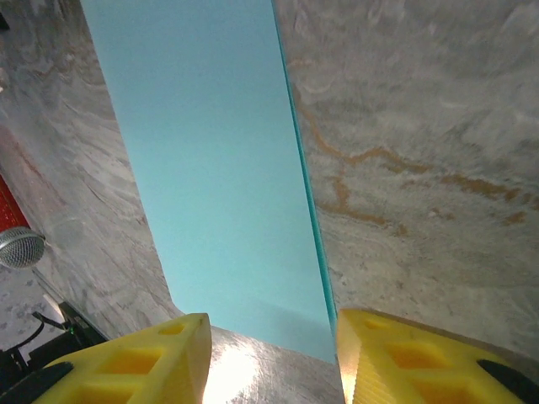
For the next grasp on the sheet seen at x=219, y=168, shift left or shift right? Left
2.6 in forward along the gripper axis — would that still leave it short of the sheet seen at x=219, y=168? No
